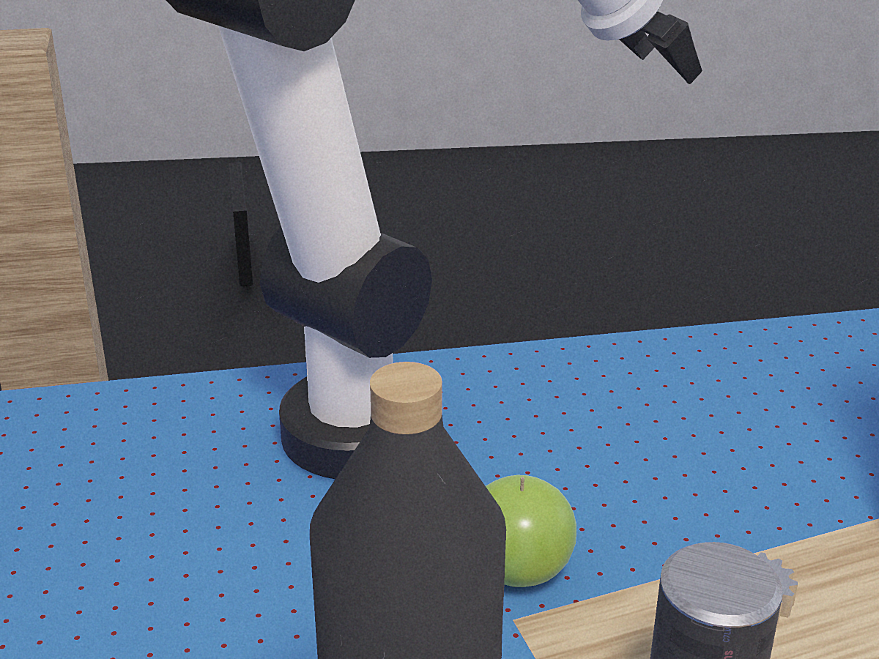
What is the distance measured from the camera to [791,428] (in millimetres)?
1031

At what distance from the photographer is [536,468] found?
3.238 ft

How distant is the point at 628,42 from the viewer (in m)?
1.222

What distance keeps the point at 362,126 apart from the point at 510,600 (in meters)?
2.877

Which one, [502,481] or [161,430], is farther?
[161,430]

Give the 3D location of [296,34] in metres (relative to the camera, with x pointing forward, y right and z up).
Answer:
(0.751, -0.083, 0.171)

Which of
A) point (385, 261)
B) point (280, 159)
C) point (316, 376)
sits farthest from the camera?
point (316, 376)

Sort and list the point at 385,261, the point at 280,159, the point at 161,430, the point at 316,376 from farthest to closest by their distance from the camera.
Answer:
the point at 161,430 > the point at 316,376 > the point at 385,261 > the point at 280,159

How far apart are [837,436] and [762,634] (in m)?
0.366

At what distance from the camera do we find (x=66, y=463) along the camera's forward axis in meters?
0.992

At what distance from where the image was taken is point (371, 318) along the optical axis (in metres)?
0.904

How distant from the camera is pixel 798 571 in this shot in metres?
0.891

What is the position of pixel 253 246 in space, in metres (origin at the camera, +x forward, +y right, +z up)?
(3.193, -0.461, 0.205)

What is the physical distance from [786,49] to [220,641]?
3.180 m

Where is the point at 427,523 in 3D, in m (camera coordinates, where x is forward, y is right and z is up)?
(0.540, -0.005, -0.081)

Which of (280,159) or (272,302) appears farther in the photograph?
(272,302)

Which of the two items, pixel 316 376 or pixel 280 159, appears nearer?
pixel 280 159

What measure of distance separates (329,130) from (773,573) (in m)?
0.381

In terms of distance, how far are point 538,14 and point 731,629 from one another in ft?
9.861

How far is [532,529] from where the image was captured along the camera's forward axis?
32.96 inches

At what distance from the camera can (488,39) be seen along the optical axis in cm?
353.6

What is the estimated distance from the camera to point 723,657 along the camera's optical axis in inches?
27.42

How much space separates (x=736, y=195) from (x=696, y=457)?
100.55 inches
